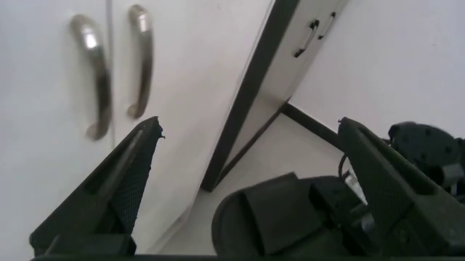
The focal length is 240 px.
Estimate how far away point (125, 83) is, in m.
0.214
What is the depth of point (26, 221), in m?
0.176
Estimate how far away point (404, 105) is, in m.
1.047
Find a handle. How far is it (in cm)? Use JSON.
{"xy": [84, 28], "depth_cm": 16.1}
